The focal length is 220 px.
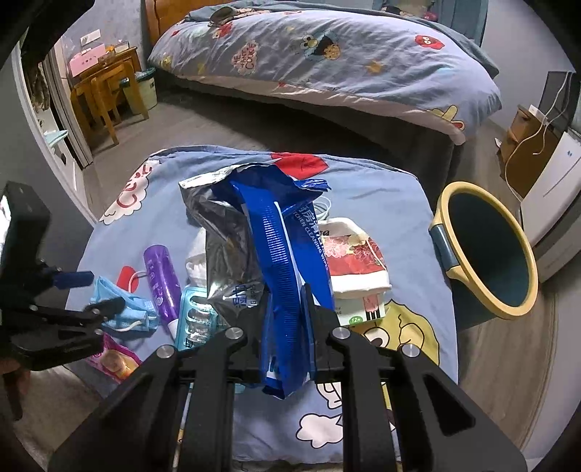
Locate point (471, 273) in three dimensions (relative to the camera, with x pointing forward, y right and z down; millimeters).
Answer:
(206, 229, 44)

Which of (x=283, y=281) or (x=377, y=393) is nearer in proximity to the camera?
(x=377, y=393)

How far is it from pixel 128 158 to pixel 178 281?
921mm

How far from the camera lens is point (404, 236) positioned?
27.2 centimetres

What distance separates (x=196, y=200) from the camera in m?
0.12

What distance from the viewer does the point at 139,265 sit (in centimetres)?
23.5

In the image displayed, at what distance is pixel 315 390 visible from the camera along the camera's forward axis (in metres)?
0.17

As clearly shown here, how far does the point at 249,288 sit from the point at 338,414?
0.494 ft

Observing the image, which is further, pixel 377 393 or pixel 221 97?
pixel 221 97

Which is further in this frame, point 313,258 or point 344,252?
point 344,252

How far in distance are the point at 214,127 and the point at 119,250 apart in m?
0.81

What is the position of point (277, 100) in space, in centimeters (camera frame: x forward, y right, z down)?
(70.0, -3.7, -49.8)

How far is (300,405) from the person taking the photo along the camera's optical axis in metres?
0.16

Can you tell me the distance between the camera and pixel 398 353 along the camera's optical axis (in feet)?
0.21

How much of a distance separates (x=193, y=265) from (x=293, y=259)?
13.9 centimetres

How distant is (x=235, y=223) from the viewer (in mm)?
119

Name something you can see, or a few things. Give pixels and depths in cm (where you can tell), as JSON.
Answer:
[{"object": "yellow-rimmed teal bin", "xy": [487, 250]}, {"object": "blue-and-silver foil wipes packet", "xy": [276, 239], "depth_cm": 11.2}]

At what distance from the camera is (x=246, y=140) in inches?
31.68
